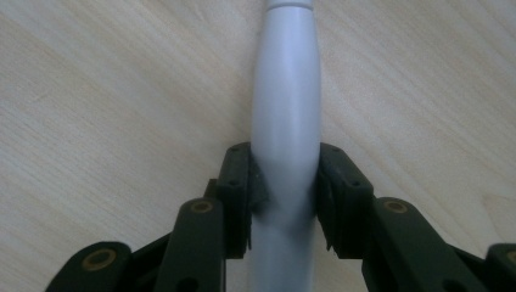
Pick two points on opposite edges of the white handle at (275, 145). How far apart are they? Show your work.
True size ≈ 2.2 cm
Edge pixels: (251, 145), (319, 146)
Size in pixels = √((319 − 251)² + (146 − 145)²) = 68 px
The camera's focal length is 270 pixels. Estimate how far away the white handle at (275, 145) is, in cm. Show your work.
Distance from the camera = focal length × true size / size in pixels = 270 × 2.2 / 68 = 8.7 cm
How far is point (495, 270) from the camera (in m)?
0.056
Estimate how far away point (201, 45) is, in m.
0.107
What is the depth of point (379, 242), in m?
0.063
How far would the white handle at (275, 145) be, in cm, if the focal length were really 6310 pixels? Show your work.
Distance from the camera = focal length × true size / size in pixels = 6310 × 2.2 / 68 = 204.1 cm
